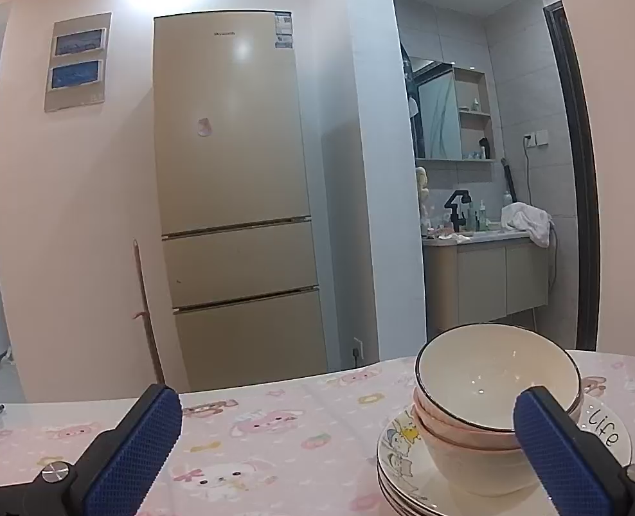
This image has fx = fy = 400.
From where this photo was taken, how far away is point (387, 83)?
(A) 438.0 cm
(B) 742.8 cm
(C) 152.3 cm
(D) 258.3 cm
C
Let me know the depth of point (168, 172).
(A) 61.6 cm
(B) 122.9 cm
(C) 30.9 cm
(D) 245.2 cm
B
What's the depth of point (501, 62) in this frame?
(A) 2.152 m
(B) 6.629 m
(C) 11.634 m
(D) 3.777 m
A
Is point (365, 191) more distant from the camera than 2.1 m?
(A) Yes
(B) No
B
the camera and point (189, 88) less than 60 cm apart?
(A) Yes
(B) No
B
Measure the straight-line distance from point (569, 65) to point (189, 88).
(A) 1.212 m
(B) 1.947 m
B
